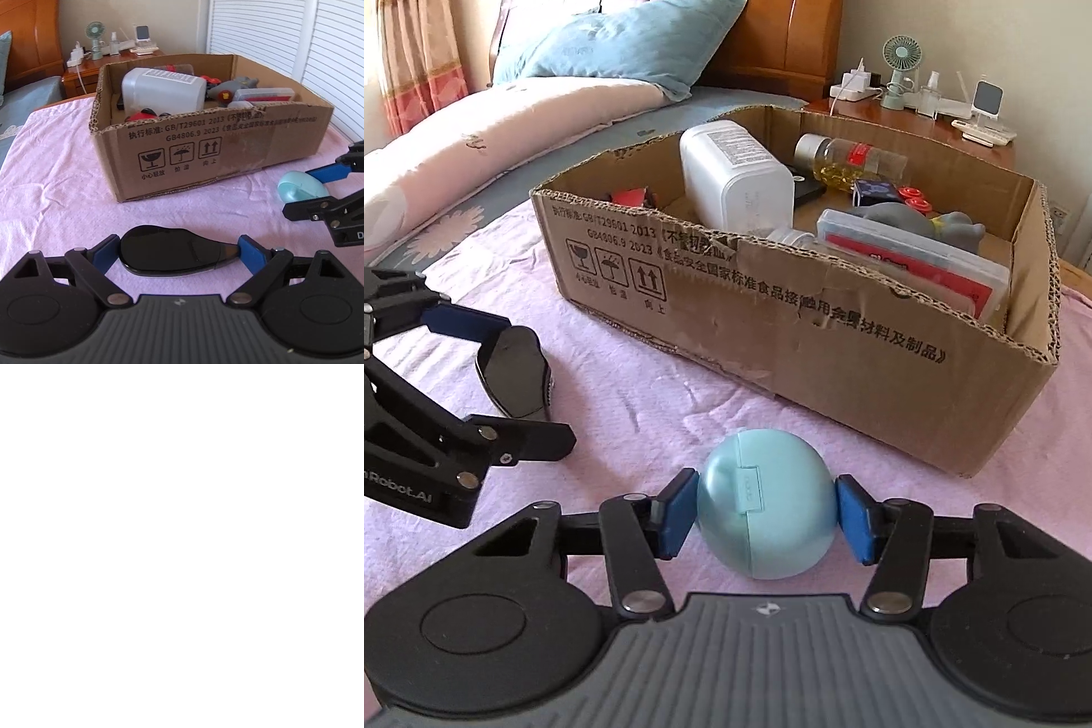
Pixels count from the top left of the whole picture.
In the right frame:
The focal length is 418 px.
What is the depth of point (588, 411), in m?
0.185
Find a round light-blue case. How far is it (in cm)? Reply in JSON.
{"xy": [764, 503], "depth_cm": 11.8}
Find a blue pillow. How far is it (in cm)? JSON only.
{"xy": [625, 44], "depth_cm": 74.3}
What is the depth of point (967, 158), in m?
0.269
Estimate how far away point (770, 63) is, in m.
0.863
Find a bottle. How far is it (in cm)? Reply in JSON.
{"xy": [849, 160], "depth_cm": 28.4}
